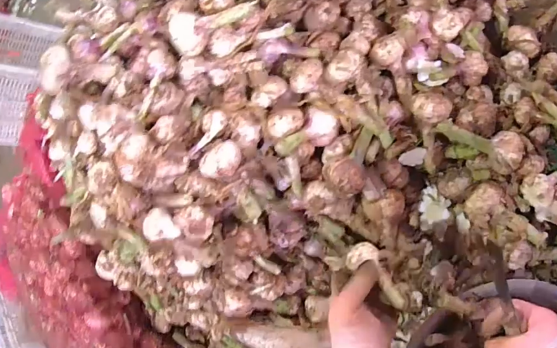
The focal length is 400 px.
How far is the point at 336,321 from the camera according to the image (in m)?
0.43

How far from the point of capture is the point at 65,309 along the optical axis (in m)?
0.78

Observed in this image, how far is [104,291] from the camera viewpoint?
80.4 centimetres

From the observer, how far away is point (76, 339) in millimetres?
782

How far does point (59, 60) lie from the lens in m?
0.47

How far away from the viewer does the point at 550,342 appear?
0.994 ft

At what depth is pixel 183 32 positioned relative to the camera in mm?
505
